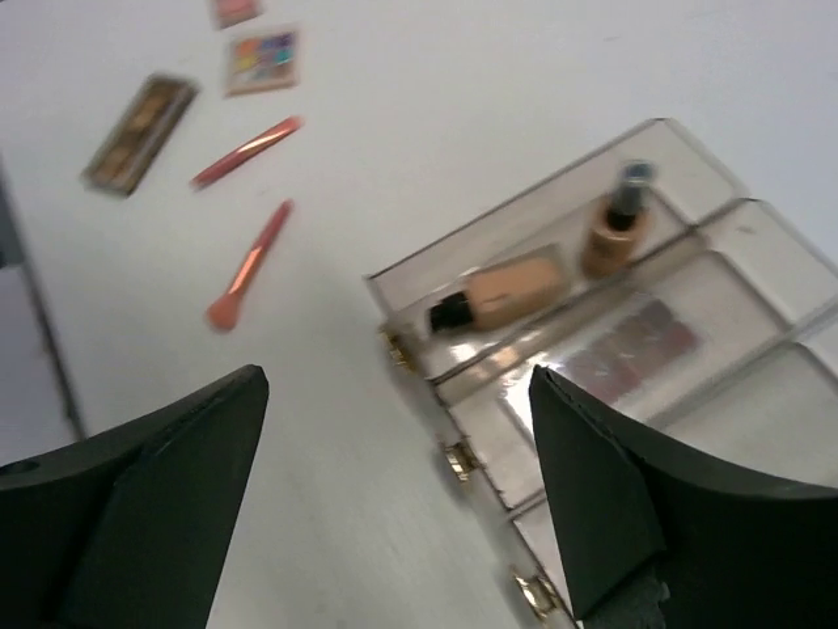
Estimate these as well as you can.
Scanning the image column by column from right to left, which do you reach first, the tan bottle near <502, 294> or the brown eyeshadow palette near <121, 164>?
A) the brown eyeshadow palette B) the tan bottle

B) the tan bottle

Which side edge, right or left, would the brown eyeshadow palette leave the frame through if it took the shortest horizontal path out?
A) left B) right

A) left

